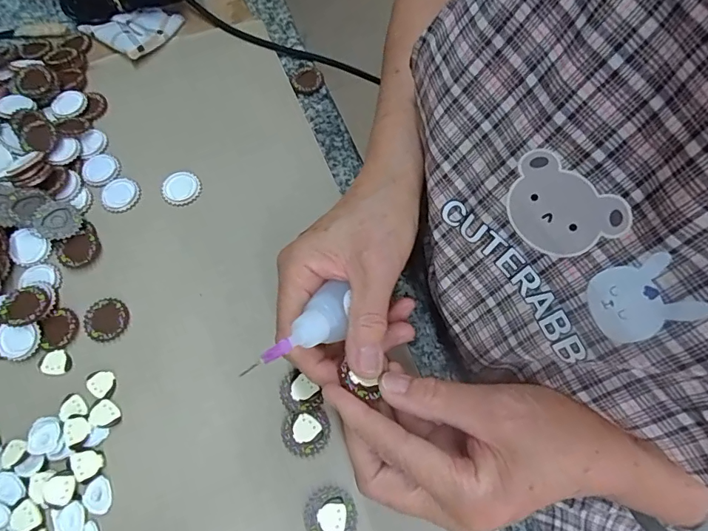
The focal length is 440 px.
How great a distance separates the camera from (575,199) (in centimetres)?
19.8

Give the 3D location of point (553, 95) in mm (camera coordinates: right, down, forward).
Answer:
(84, -72, 189)

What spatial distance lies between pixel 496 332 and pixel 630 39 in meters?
0.137

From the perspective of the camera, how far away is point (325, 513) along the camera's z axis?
24.6cm

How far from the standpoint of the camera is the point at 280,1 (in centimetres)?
43.0

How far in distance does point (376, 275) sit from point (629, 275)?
0.111 meters

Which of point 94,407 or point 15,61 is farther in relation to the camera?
point 15,61

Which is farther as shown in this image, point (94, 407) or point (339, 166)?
point (339, 166)

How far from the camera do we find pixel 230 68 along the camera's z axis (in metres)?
0.399

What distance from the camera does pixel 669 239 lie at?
17.4 cm

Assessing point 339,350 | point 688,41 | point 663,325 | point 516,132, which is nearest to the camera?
point 688,41

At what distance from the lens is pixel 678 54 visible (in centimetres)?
15.7

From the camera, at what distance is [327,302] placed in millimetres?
228

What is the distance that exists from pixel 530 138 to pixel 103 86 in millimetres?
354

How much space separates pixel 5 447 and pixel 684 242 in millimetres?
369

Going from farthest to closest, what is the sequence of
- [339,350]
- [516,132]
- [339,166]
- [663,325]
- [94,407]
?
[339,166]
[94,407]
[339,350]
[516,132]
[663,325]

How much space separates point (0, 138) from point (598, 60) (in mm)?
384

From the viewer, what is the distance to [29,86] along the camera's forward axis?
0.345 meters

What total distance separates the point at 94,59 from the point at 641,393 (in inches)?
18.57

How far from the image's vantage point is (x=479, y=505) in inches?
7.37

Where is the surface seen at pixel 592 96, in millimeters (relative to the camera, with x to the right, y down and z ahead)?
(97, -69, 181)

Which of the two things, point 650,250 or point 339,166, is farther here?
point 339,166

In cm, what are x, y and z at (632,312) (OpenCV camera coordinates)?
(11.5, 1.9, 18.6)
